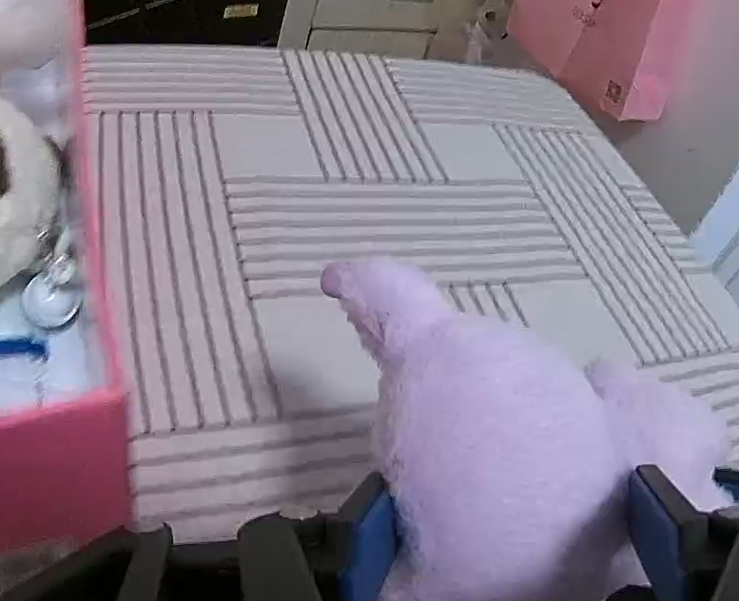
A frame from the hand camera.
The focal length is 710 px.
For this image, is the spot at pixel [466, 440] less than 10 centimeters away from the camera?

Nope.

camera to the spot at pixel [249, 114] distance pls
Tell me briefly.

It's about 39.1 centimeters away.

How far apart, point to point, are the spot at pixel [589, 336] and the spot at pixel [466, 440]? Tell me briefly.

Close to 21.9 centimeters.

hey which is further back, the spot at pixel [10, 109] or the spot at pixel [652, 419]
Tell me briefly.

The spot at pixel [10, 109] is further.

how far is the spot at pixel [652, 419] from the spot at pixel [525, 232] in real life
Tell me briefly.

Around 23.8 centimeters, point to point.

